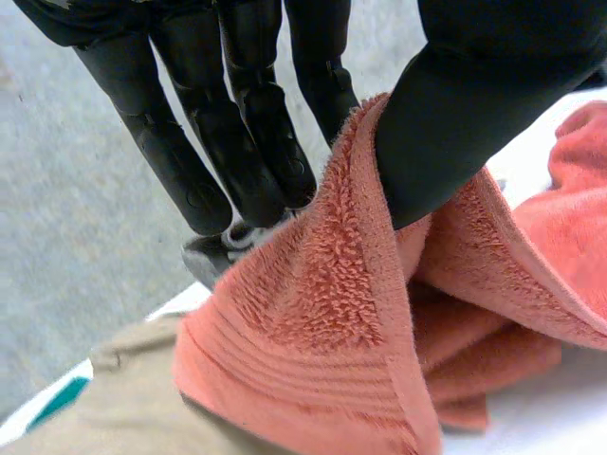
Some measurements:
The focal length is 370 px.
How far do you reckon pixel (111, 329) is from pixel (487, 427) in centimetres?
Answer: 56 centimetres
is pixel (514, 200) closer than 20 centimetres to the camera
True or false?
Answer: False
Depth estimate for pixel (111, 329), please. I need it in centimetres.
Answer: 59 centimetres
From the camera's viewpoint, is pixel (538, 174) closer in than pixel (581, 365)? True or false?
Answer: False
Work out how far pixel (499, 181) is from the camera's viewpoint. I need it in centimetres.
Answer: 41 centimetres
